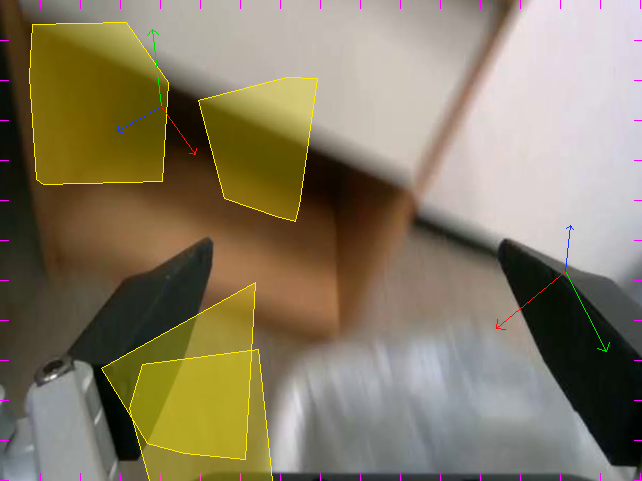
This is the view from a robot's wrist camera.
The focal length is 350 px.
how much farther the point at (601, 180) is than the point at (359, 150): 39.6 centimetres
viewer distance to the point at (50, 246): 42.3 centimetres
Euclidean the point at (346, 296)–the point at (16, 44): 40.7 centimetres
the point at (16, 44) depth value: 29.3 centimetres
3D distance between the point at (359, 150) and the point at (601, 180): 69.1 centimetres
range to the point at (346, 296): 50.1 centimetres
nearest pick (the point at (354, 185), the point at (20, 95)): The point at (20, 95)
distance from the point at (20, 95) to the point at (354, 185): 41.8 centimetres
